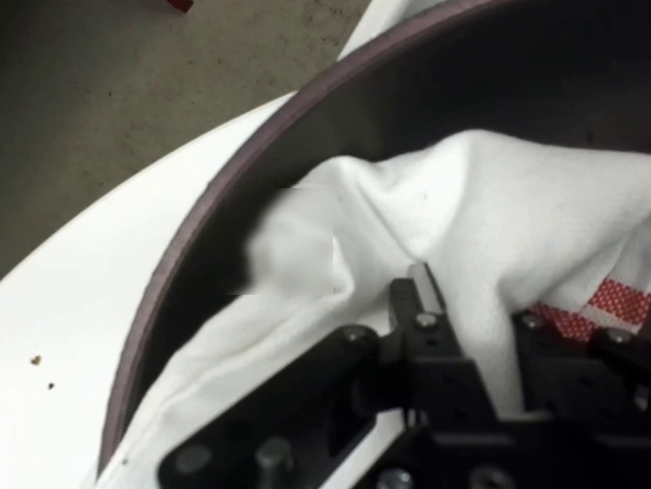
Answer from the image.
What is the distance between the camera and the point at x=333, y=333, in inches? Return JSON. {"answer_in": 5}
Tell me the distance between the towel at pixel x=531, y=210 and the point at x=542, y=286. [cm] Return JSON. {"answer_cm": 2}
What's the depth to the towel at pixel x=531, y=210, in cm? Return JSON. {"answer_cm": 14}
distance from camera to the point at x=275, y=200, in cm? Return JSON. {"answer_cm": 17}
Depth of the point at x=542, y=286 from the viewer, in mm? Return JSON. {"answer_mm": 139}
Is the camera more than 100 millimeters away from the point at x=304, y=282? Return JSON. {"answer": true}
